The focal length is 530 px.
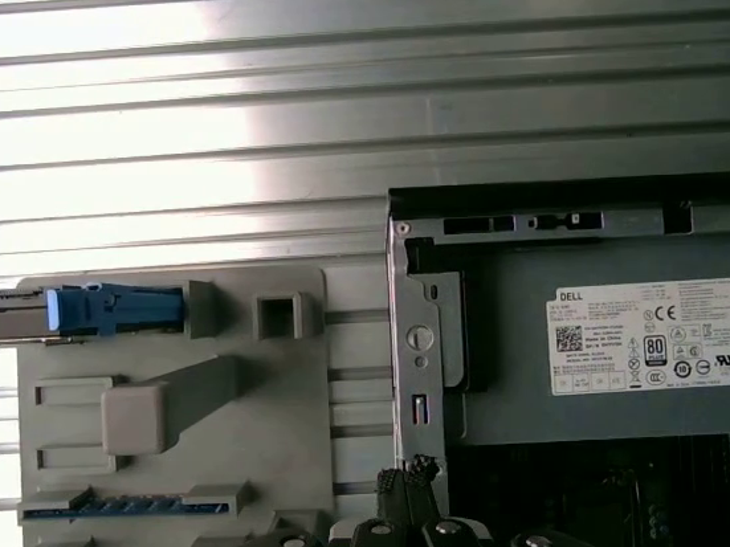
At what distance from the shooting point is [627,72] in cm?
36.7

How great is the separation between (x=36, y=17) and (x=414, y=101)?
0.926 feet

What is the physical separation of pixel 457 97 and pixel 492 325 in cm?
22.0

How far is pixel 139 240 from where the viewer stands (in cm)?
37.5

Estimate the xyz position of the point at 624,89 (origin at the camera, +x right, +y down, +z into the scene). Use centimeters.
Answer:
(18.3, -13.0, 36.6)

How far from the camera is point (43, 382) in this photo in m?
0.354

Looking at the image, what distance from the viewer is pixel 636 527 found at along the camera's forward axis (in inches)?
13.07

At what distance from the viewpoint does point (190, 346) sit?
362 mm

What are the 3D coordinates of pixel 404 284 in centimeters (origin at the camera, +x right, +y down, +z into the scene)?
(1.5, 0.4, 19.5)

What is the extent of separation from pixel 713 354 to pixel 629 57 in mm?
252

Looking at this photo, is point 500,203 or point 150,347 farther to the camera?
point 150,347

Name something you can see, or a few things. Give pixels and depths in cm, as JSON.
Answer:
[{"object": "disk", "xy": [114, 309], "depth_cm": 24.7}]

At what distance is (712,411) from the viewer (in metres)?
0.202

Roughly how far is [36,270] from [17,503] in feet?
0.546

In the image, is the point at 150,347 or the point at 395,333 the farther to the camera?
the point at 150,347

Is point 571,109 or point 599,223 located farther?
point 571,109

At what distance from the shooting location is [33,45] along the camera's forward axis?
0.385 m

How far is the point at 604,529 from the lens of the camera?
1.088 feet
